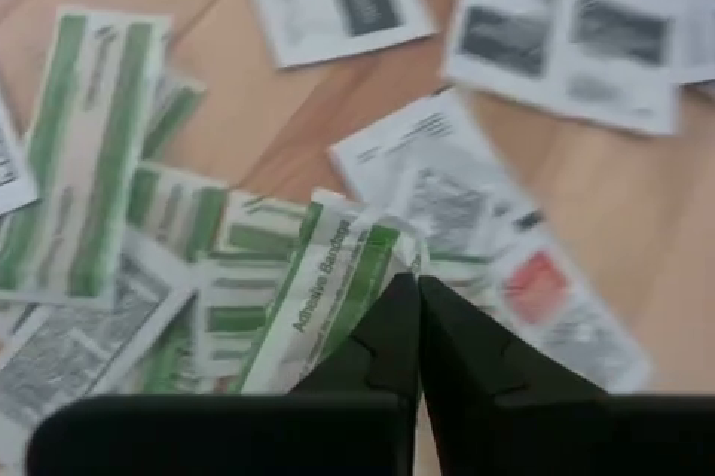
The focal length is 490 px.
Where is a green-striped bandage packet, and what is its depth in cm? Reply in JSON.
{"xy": [180, 91], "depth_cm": 15.2}
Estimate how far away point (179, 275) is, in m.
0.14
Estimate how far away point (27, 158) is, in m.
0.14
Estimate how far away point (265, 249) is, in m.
0.14
